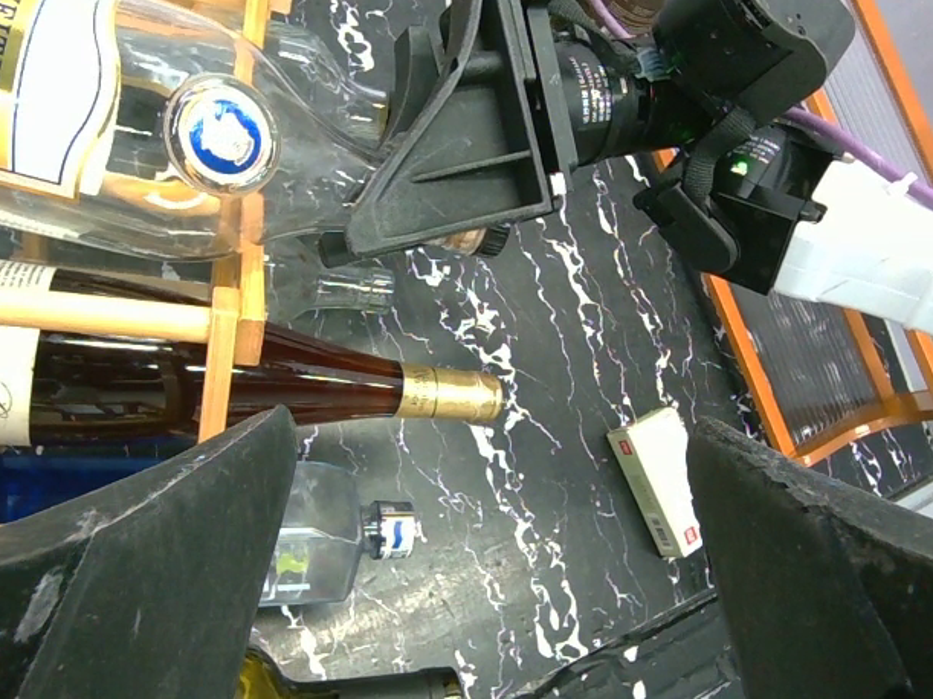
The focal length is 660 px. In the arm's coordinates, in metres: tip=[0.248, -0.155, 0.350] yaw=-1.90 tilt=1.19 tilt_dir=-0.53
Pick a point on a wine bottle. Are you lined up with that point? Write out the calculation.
Wine bottle: at (2, 385)
Spot straight below the gripper: (271, 485)
Offset right in the image ≈ -0.123 m
Offset up in the image ≈ 0.026 m
Image right, in the arm's axes = (cos(yaw), sin(yaw)) = (cos(-1.90), sin(-1.90)) = (-0.323, -0.946)
Image up, in the arm's axes = (-sin(yaw), cos(yaw)) = (0.946, -0.323)
Move = offset right × image right + offset up × image up = -0.123 × (-0.323, -0.946) + 0.026 × (0.946, -0.323) = (0.064, 0.108) m
Target = tip + move = (0.248, -0.155) + (0.064, 0.108) = (0.312, -0.047) m
Distance to move = √(0.064² + 0.108²) = 0.126 m
Lined up (within 0.02 m)? 0.126 ≥ 0.02, so no
